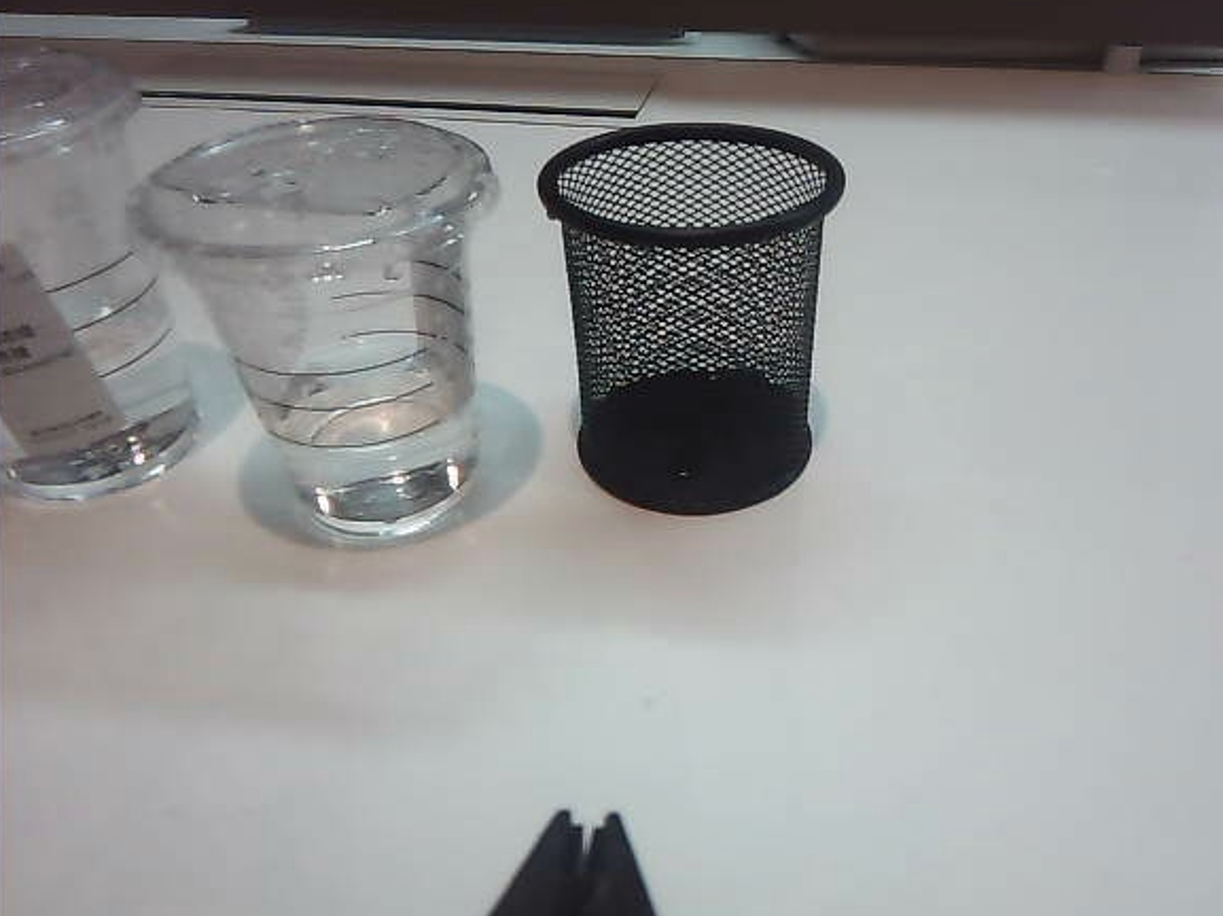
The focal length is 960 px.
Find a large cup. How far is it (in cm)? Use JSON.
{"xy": [316, 232], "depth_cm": 23.5}
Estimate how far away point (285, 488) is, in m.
0.327
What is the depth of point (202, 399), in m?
0.370
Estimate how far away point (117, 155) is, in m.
0.283
